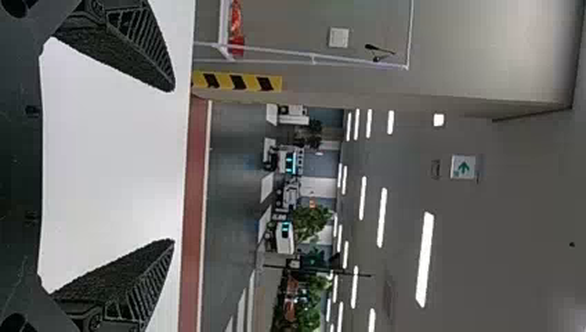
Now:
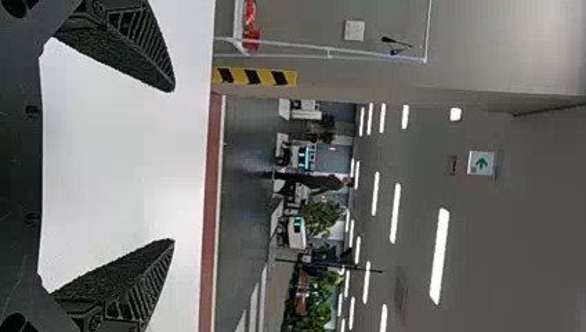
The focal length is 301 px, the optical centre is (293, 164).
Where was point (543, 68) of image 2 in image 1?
[519, 76]
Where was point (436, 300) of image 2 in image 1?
[422, 304]
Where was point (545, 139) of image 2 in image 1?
[522, 143]
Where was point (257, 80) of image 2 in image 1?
[243, 86]
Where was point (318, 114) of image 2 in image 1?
[305, 119]
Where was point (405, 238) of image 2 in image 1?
[391, 242]
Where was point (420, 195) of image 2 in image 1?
[406, 199]
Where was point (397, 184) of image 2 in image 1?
[383, 188]
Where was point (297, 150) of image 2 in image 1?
[285, 155]
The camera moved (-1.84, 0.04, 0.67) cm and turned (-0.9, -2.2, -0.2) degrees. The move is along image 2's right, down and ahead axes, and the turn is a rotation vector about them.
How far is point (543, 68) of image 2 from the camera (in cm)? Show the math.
In image 1: (519, 76)
Lens distortion: small
Corrected for the turn = (519, 76) rotated by (0.9, 2.2, 0.2) degrees = (539, 69)
Shift in x = 539 - 543 = -4 px, too small to triangulate
Depth by eye ≈ 184.6 cm
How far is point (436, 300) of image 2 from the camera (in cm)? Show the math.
In image 1: (422, 304)
Lens distortion: small
Corrected for the turn = (422, 304) rotated by (0.9, 2.2, 0.2) degrees = (434, 301)
Shift in x = 434 - 436 = -2 px, too small to triangulate
Depth by eye ≈ 390.6 cm
